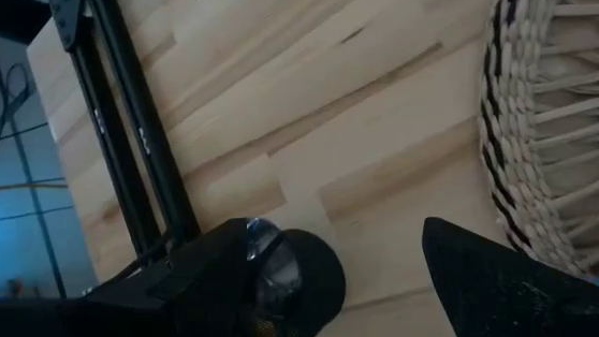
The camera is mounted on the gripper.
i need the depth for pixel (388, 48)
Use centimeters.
24.2 centimeters
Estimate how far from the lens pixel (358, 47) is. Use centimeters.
25.3 centimeters
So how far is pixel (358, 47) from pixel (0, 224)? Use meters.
2.913 meters
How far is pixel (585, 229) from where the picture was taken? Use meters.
0.190 meters
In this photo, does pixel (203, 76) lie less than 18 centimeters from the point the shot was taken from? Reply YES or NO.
NO
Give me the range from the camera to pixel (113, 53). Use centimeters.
36.1 centimeters
